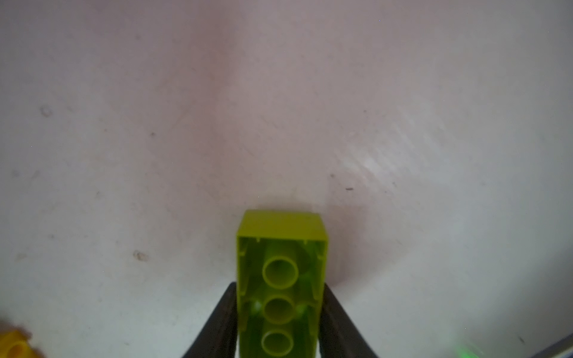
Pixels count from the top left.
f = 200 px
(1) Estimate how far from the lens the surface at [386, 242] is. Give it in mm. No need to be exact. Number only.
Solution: 90
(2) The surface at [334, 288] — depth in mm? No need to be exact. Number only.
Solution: 99
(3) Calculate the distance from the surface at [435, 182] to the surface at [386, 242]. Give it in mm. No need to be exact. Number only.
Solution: 31
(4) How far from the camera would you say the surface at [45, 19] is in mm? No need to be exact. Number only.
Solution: 74
